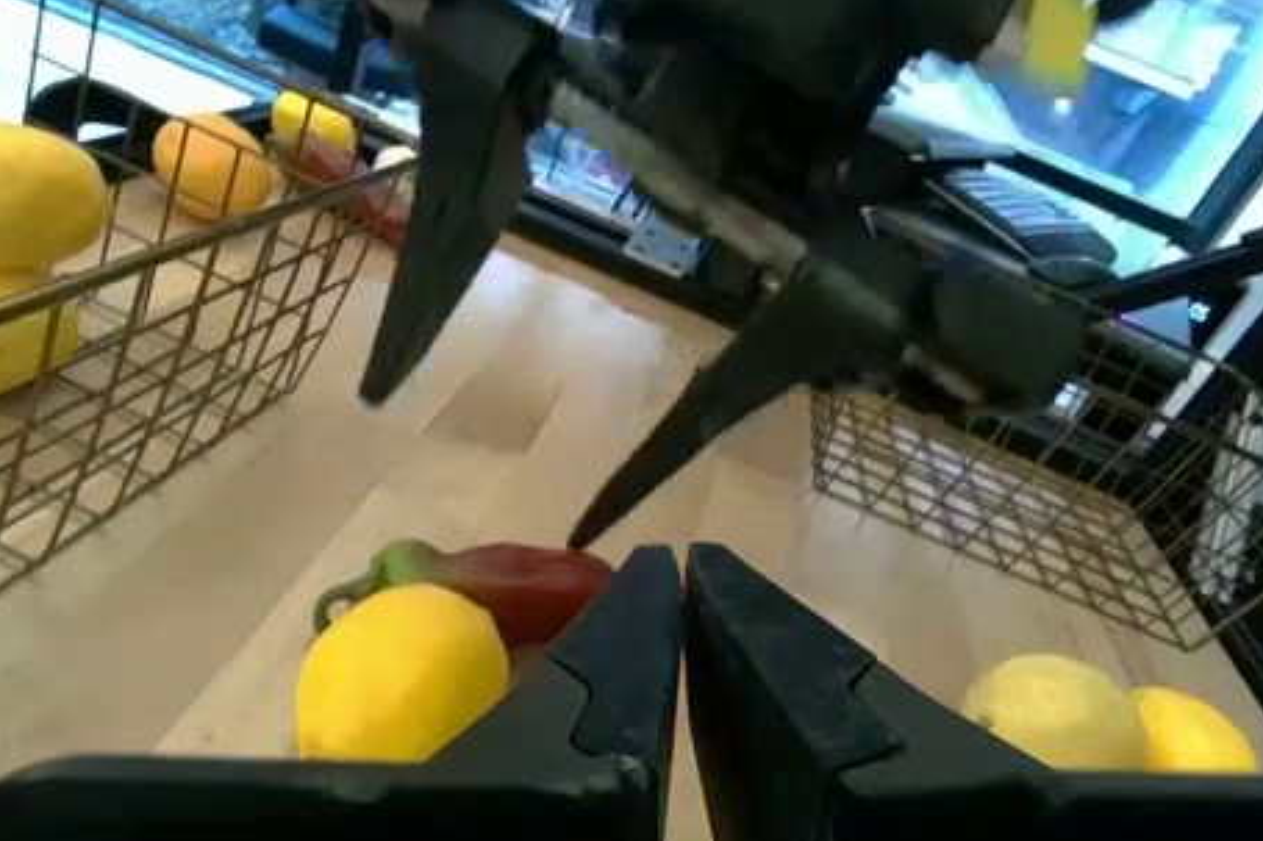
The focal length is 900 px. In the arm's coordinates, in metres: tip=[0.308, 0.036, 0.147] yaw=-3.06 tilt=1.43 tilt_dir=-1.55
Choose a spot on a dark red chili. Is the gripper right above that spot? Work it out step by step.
Dark red chili: pixel (509, 589)
Spot straight below the gripper: below the image
Error right in the image ≈ 0.012 m
Error up in the image ≈ 0.152 m
Image right, in the arm's axes = (cos(yaw), sin(yaw)) = (cos(-3.06), sin(-3.06)) = (-0.997, -0.082)
Image up, in the arm's axes = (-sin(yaw), cos(yaw)) = (0.082, -0.997)
Move = error right × image right + error up × image up = 0.012 × (-0.997, -0.082) + 0.152 × (0.082, -0.997) = (0.000, -0.153) m
Goal = tip + move = (0.308, 0.036) + (0.000, -0.153) = (0.308, -0.117) m
Length of the move = √(0.000² + (-0.153)²) = 0.153 m
Lined up (within 0.02 m)? 0.153 ≥ 0.02, so no
